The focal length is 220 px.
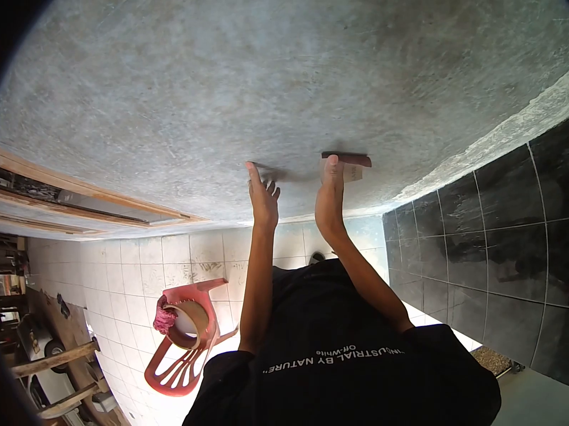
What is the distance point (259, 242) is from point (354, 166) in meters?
0.27

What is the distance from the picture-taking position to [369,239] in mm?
1513

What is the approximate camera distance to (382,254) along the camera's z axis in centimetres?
147.7

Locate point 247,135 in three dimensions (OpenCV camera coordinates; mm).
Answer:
(-56, -114, 306)

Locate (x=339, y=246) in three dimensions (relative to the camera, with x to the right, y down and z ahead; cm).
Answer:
(9.1, 5.6, 35.6)

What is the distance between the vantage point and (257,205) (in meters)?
0.42

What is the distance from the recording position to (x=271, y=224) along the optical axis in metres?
0.43

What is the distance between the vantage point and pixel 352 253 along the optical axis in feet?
1.19

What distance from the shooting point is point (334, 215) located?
1.112 feet

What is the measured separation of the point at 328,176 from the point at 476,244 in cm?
61.0

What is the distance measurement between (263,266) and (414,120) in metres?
0.37

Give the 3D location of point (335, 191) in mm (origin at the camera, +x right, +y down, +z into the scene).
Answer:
(78, -33, 330)

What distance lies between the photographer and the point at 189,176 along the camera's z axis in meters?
0.44

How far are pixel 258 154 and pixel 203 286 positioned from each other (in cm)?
107.4

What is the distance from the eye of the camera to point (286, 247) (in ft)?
5.13

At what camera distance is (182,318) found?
3.545ft

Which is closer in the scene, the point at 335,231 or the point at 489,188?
the point at 335,231

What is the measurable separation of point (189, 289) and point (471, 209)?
1.44 metres

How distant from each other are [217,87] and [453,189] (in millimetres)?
815
